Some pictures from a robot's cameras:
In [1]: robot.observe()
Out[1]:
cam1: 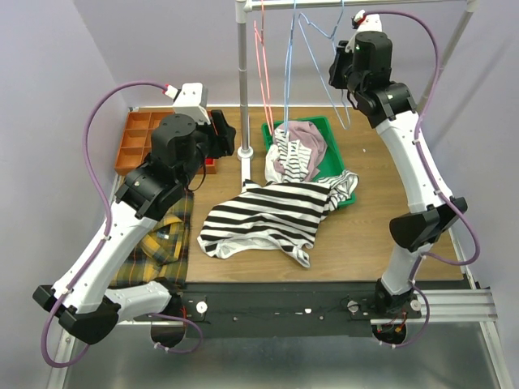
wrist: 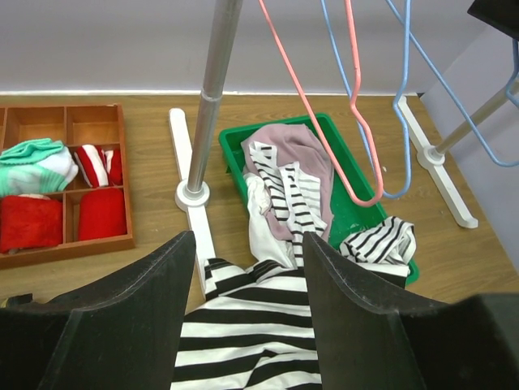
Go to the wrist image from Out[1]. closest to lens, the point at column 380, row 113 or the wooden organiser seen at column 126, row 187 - the wooden organiser seen at column 126, row 187
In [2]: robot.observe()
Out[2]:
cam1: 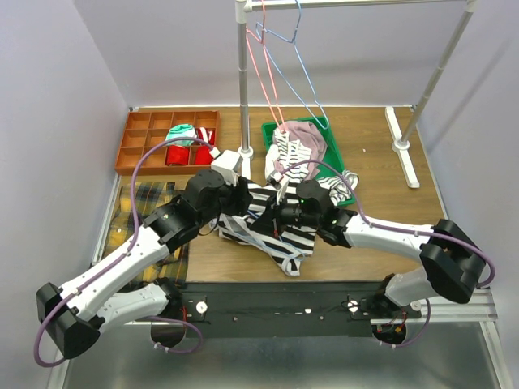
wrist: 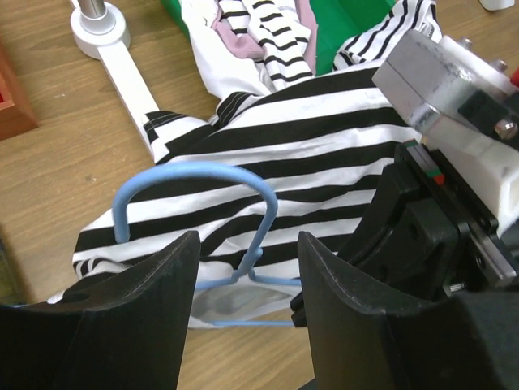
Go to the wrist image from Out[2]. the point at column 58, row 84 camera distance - 35.3 centimeters
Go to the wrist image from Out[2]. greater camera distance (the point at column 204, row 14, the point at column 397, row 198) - the point at column 204, row 14
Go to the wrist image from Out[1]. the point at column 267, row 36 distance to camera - 61.8 centimeters
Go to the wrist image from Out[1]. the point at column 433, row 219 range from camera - 69.6 centimeters
